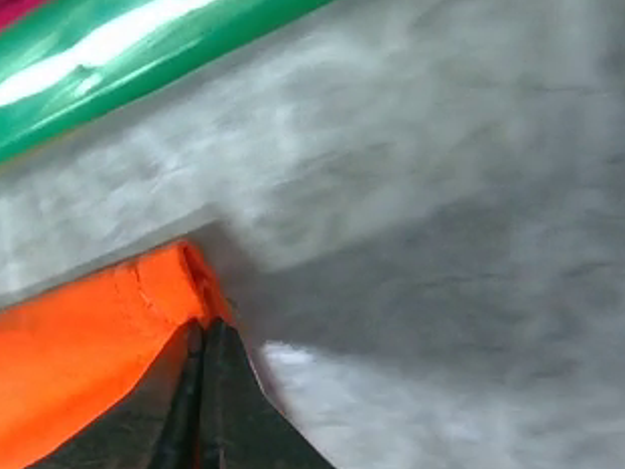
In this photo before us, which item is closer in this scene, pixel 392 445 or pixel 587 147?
pixel 587 147

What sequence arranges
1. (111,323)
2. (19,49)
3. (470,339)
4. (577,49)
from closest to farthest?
(19,49) → (577,49) → (470,339) → (111,323)

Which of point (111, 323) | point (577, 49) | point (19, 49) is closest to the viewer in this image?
point (19, 49)

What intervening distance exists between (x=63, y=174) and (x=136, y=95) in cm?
8.8

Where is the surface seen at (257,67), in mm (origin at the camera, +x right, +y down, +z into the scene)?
(-9, -28, 133)

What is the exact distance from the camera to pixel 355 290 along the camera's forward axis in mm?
144

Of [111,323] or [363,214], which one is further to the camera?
[111,323]

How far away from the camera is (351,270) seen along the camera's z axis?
5.61 inches

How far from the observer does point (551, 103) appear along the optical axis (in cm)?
12.2

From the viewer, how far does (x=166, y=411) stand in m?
0.10

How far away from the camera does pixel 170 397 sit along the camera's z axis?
10.4cm

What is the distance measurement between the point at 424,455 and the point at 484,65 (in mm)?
74

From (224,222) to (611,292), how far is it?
0.07 meters

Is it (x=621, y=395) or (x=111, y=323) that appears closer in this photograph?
(x=621, y=395)

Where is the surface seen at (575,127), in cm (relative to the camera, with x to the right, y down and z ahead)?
(3.9, -1.6, 12.2)

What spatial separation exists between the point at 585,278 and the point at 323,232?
0.143 ft

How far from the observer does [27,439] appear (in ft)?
0.61

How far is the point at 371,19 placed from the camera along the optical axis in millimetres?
125

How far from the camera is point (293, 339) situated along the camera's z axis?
15.2 cm

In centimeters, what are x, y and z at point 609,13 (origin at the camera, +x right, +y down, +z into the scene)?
(4.1, -3.1, 11.5)

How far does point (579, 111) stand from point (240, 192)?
0.06 meters

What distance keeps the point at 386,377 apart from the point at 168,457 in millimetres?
71

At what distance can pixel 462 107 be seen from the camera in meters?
0.13
